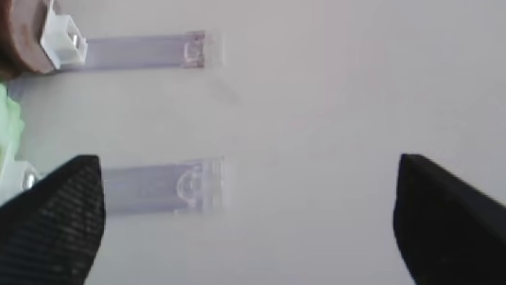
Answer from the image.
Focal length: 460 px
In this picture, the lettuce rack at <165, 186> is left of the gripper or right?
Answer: left
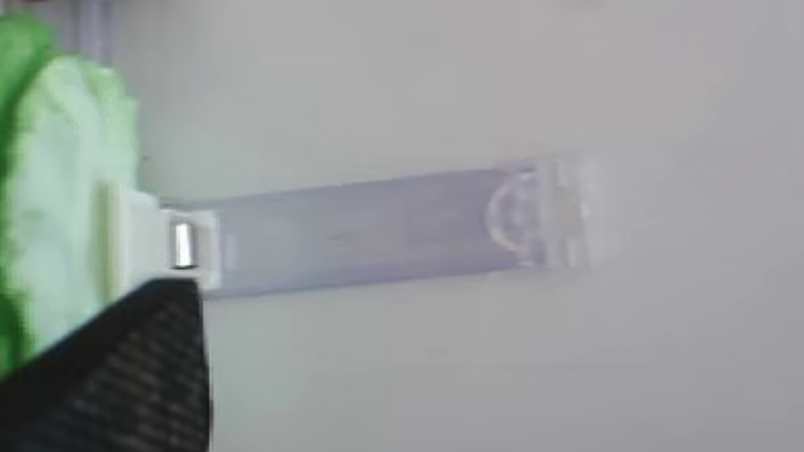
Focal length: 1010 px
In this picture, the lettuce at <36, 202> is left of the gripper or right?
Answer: left
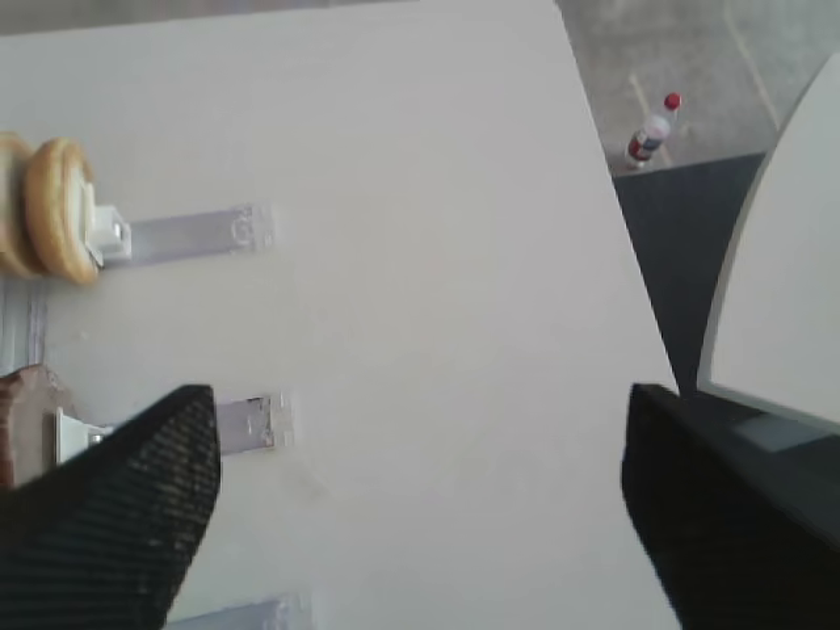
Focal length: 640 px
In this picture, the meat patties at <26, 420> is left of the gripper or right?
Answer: left
